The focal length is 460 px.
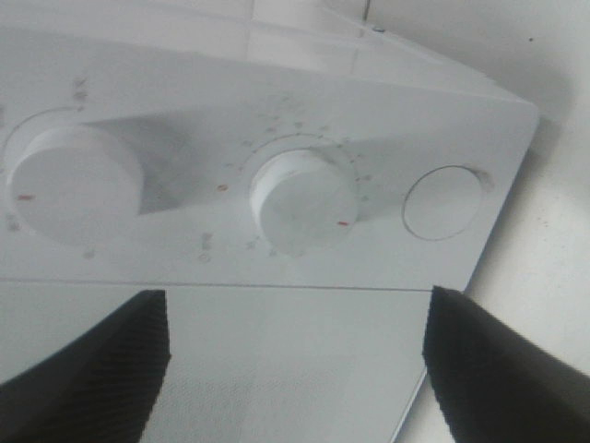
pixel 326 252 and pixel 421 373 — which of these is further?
pixel 421 373

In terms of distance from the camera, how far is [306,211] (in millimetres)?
164

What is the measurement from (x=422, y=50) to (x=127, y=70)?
181 mm

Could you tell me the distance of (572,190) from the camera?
0.188 m

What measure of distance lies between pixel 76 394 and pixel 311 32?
0.209m

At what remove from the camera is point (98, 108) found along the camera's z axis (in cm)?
14.8

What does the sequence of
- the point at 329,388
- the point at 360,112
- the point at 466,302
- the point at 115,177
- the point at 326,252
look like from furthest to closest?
the point at 329,388 > the point at 326,252 > the point at 360,112 > the point at 115,177 > the point at 466,302

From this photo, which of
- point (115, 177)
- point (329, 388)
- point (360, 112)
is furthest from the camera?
point (329, 388)

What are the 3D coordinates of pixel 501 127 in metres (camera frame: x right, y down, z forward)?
(0.082, -0.030, 0.183)

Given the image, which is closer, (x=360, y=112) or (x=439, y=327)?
(x=439, y=327)

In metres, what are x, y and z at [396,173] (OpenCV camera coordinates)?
(0.040, -0.012, 0.182)

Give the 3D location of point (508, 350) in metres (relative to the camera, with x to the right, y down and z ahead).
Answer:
(0.040, 0.027, 0.086)

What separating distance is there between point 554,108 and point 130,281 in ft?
0.631

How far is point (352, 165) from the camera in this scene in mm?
175

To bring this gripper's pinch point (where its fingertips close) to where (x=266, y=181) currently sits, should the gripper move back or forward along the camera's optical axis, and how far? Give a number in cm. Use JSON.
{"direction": "forward", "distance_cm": 4.2}

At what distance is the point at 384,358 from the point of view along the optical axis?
0.795 feet

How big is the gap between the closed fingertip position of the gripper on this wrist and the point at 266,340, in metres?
0.106

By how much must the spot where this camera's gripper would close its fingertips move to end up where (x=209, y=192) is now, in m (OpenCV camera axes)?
(-0.032, -0.035, 0.050)

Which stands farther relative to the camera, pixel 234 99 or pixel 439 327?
pixel 234 99

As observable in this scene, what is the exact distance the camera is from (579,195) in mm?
185

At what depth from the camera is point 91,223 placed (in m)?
0.150

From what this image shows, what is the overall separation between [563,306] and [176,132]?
0.546ft

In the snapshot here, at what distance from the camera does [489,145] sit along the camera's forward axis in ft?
0.608

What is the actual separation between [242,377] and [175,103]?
14.4cm

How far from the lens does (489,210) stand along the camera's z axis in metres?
0.202

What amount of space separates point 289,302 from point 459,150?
0.098m

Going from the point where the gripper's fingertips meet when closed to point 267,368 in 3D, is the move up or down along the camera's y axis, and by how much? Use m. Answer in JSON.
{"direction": "down", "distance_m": 0.051}
